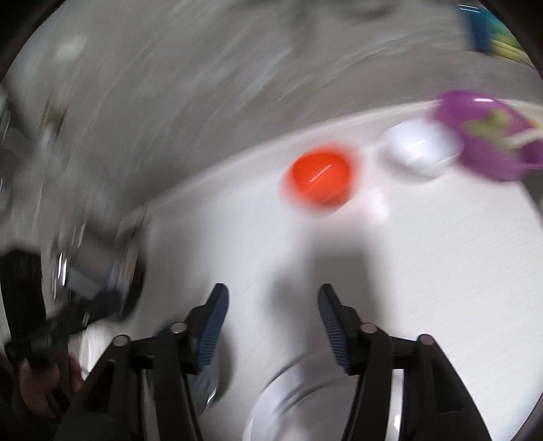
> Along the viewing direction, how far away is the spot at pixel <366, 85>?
24.4cm.
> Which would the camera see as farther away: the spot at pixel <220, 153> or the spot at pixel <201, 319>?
The spot at pixel <220, 153>.
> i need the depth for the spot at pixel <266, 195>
35.4cm.
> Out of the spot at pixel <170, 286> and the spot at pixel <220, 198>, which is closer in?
The spot at pixel <170, 286>.
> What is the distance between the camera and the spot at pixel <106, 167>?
40.1cm.
